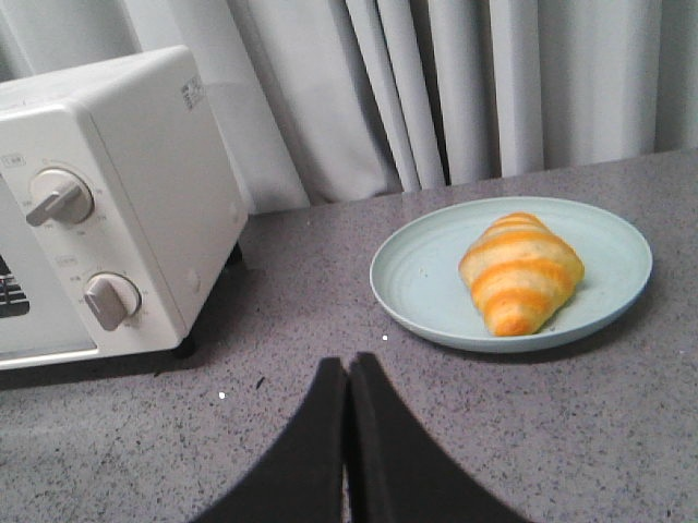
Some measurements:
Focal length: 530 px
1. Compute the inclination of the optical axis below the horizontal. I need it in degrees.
29°.
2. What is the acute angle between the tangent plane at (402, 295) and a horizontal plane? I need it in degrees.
18°.
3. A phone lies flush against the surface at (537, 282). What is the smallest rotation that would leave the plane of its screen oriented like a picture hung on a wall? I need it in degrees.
49°.
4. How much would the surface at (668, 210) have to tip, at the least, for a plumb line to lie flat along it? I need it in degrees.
90°.
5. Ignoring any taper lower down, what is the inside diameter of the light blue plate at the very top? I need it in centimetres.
20 centimeters.
